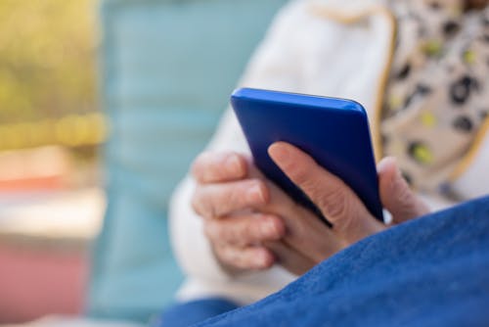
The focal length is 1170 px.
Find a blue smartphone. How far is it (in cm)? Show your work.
Pixel: (313, 137)
Edges: (231, 96), (377, 180)
Size in the image = sqrt((377 - 231)^2 + (180 - 96)^2) = 168 px
Real size ≈ 9.0 cm
Distance = focal length * real size / size in the image = 1170 * 9.0 / 168 = 62.7 cm
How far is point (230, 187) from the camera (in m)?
0.739
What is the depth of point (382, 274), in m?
0.500
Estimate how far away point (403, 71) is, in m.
0.840
